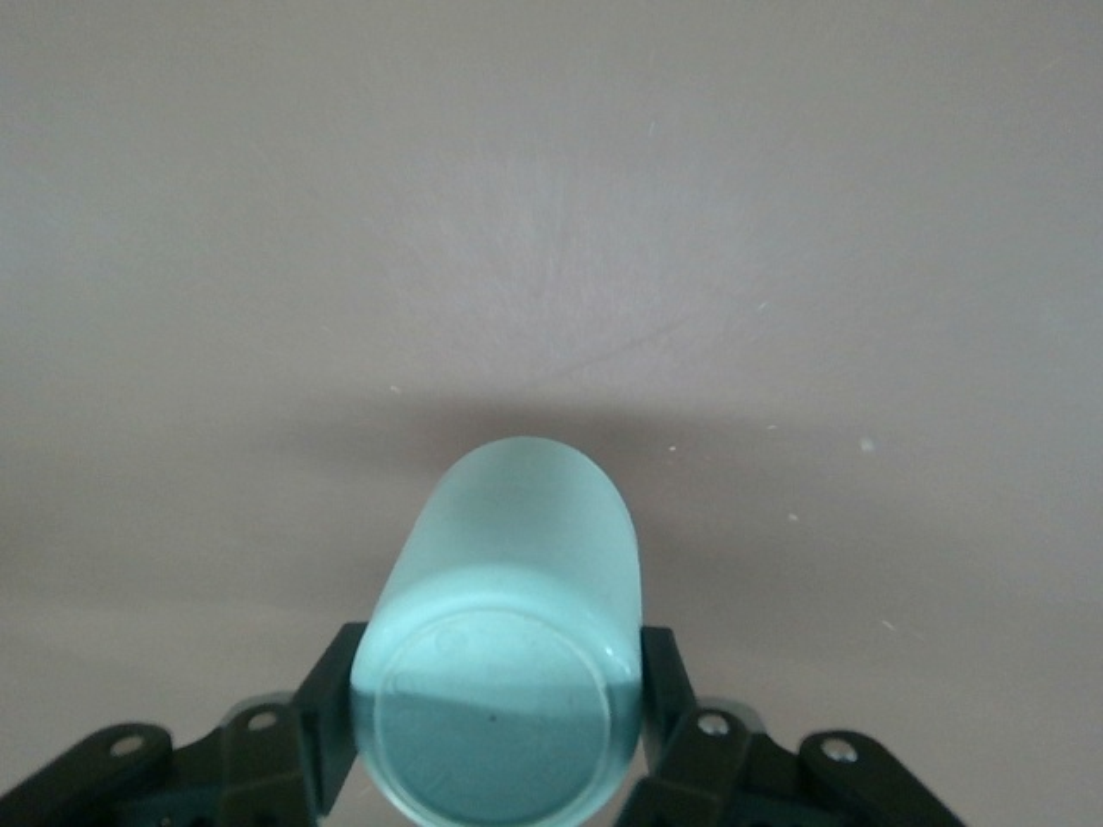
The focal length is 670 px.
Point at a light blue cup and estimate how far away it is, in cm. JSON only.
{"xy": [495, 671], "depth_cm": 12.0}
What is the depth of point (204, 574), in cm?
28.8
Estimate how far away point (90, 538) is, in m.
0.287
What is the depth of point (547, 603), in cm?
11.9
